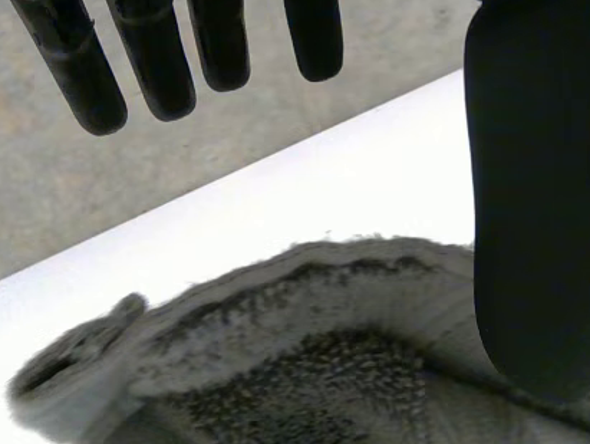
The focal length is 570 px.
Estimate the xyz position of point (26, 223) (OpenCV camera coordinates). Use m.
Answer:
(-0.282, 0.001, 0.599)

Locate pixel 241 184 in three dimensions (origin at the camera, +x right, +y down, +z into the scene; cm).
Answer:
(-5.7, -4.1, 61.5)

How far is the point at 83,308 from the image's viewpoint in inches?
19.29

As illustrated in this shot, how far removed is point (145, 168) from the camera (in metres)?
0.630

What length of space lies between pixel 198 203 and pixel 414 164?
23.7 cm

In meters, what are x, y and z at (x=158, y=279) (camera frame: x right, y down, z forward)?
(-0.118, 0.050, 0.494)

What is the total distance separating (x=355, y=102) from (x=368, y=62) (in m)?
0.052

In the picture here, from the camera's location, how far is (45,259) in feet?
2.007

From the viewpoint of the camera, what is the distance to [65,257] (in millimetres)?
599

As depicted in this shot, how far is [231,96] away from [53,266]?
26.5cm

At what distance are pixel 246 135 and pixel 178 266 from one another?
0.218m

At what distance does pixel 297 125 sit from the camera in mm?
682

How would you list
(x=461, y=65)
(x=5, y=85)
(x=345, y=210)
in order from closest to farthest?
(x=345, y=210), (x=5, y=85), (x=461, y=65)

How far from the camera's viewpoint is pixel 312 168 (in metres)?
0.588

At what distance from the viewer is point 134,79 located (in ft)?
1.971

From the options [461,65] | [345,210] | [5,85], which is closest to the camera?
[345,210]

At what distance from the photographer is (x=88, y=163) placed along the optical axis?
60.8 centimetres

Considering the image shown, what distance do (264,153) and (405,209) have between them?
0.272m

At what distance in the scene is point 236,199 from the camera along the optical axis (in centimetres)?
58.5

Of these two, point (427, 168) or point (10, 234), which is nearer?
point (427, 168)

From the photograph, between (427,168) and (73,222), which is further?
(73,222)

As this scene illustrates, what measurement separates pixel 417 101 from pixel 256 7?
21.7 cm
